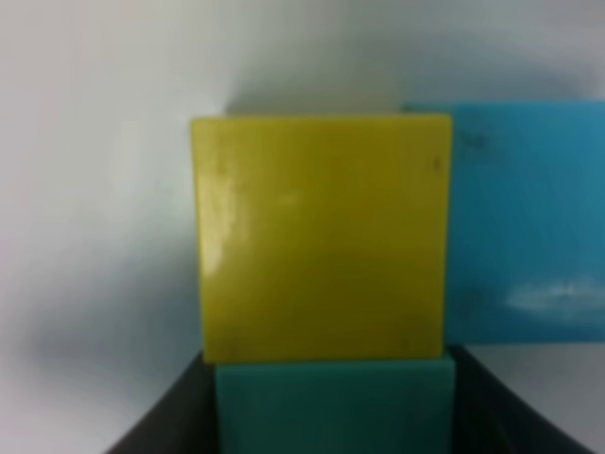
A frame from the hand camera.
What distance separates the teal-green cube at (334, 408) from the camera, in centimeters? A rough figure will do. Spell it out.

Ten centimetres.

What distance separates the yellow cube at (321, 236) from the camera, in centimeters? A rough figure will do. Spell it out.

Nine centimetres.

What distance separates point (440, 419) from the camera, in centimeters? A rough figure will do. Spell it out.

Ten centimetres.

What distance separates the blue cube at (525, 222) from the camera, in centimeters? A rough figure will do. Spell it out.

Nine centimetres.

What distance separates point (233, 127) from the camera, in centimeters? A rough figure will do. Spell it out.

Nine centimetres.

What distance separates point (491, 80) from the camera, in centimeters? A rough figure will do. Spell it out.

Twelve centimetres.

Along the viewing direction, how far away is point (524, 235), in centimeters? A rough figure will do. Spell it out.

Nine centimetres.

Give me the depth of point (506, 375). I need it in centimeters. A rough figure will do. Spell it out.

Eleven centimetres.

